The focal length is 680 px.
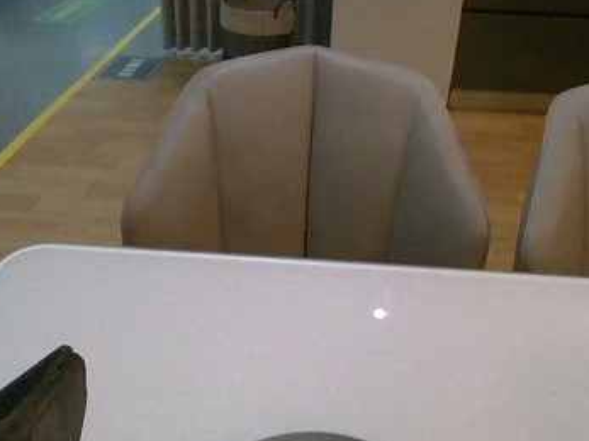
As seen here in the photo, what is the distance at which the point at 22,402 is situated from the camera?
83mm

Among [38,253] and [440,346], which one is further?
[38,253]

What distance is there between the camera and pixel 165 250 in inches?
31.88

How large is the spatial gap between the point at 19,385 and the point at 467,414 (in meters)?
0.54

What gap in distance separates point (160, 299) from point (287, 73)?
1.232ft

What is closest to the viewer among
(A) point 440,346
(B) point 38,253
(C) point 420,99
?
(A) point 440,346

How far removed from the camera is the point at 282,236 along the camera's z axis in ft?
3.17

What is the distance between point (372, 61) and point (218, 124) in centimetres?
22.9

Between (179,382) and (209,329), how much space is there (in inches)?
3.14

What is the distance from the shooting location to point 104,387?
0.60 meters

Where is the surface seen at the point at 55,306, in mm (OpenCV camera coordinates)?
(-249, 89, 702)

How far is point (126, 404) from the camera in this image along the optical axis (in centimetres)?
57.6

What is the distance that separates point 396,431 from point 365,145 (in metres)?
0.46

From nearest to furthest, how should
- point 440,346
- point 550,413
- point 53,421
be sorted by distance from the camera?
point 53,421
point 550,413
point 440,346

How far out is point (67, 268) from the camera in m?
0.77

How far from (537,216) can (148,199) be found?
0.49 m

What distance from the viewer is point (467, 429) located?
55.5 centimetres

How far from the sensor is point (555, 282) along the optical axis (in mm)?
763

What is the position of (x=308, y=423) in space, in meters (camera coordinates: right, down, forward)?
(0.011, 0.168, 0.559)

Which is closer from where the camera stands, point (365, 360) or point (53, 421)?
point (53, 421)

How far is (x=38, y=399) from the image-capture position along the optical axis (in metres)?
0.08

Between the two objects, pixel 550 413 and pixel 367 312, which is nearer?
pixel 550 413

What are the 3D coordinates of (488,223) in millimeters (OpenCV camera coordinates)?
(243, 3, 851)
